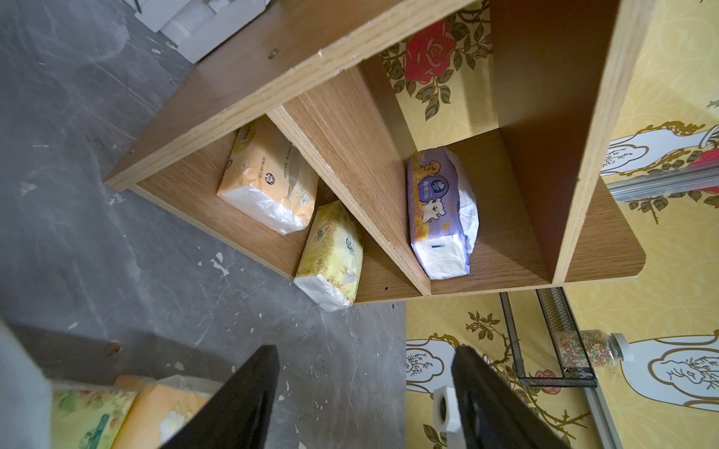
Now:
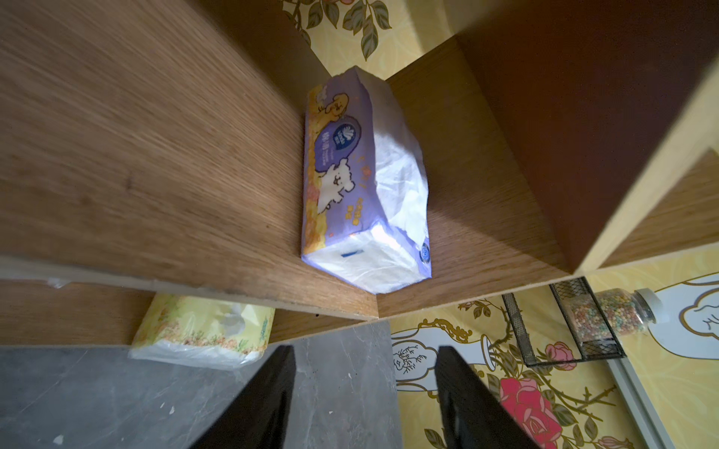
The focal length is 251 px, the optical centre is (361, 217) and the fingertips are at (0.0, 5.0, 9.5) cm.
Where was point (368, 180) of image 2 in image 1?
[453, 211]
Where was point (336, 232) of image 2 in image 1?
[435, 233]
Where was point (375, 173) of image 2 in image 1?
[459, 209]
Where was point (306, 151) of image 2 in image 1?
[411, 188]
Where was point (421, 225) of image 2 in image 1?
[473, 240]
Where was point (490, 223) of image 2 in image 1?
[508, 250]
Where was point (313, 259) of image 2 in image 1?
[417, 245]
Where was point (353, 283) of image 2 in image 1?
[424, 267]
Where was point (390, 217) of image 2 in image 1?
[465, 231]
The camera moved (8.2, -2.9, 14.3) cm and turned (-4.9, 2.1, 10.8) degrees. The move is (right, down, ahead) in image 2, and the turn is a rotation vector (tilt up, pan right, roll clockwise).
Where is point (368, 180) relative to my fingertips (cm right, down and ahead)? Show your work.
Match in image 1: (453, 211)
Lens distortion: small
With the camera's turn undone = (453, 211) rotated by (4.9, -2.1, -10.8) degrees = (439, 173)
Disparity in x = 439 - 368 = 71 px
Pixels from centre = 439 - 361 = 78 px
Depth = (focal length × move right - pixels from centre × move ahead) / disparity = (251 × 8.2 - 78 × 14.3) / 71 = (2058.2 - 1115.4) / 71 = 942.8 / 71 = 13.3 cm
Right of the camera ≈ 0.4 cm
Down from the camera ≈ -1.8 cm
Offset = (right, down, depth) - fingertips = (0.4, -1.8, 13.3) - (0.0, 5.0, 9.5) = (0.4, -6.8, 3.8) cm
Between the fingers? no
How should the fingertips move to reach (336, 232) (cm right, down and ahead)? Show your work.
Match in image 1: (435, 233)
Lens distortion: small
With the camera's turn undone = (435, 233) rotated by (4.9, -2.1, -10.8) degrees = (425, 198)
Disparity in x = 425 - 336 = 89 px
Pixels from centre = 425 - 361 = 64 px
Depth = (focal length × move right - pixels from centre × move ahead) / disparity = (251 × 8.2 - 64 × 14.3) / 89 = (2058.2 - 915.2) / 89 = 1143 / 89 = 12.8 cm
Right of the camera = (x - centre x) × depth / focal length = (336 - 361) × 12.8 / 251 = -1.3 cm
Down from the camera = (y - centre y) × depth / focal length = (232 - 217) × 12.8 / 251 = 0.8 cm
Offset = (right, down, depth) - fingertips = (-1.3, 0.8, 12.8) - (0.0, 5.0, 9.5) = (-1.3, -4.2, 3.3) cm
Between the fingers? no
